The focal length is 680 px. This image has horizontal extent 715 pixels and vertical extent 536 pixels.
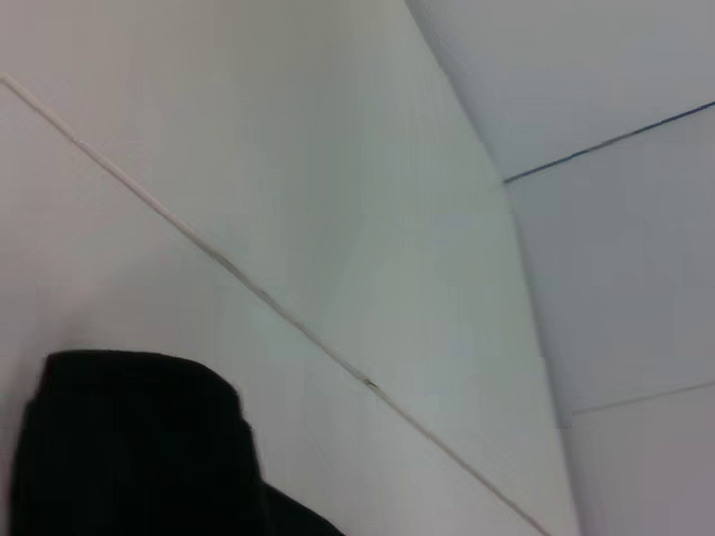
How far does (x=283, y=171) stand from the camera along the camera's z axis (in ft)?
1.33

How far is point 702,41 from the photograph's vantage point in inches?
34.47

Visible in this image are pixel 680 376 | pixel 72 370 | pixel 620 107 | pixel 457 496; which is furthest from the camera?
pixel 620 107

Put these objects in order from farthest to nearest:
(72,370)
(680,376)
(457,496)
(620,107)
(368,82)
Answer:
(620,107) → (680,376) → (368,82) → (457,496) → (72,370)

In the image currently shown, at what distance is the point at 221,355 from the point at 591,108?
80.9 cm

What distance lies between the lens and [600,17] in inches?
34.12

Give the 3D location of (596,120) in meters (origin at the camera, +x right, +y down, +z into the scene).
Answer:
(0.346, -0.215, 0.965)

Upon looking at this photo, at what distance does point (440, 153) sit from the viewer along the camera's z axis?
2.462 ft

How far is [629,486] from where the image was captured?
75.7 centimetres

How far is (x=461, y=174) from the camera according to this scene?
2.638 ft

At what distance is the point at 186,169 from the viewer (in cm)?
32.0

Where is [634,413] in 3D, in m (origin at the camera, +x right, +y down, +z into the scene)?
(0.326, 0.163, 0.790)

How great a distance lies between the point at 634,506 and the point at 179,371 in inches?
25.90

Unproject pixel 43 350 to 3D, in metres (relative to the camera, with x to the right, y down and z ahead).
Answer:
(-0.098, 0.025, 0.219)

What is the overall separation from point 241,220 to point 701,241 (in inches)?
27.34

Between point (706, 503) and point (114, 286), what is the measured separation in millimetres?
684

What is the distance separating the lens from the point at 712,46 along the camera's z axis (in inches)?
34.56

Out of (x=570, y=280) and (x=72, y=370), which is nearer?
(x=72, y=370)

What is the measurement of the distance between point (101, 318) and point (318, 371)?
146 millimetres

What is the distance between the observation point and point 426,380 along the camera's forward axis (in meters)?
0.50

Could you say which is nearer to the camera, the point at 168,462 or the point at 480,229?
the point at 168,462

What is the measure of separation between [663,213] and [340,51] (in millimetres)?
535

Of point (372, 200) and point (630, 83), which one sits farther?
point (630, 83)
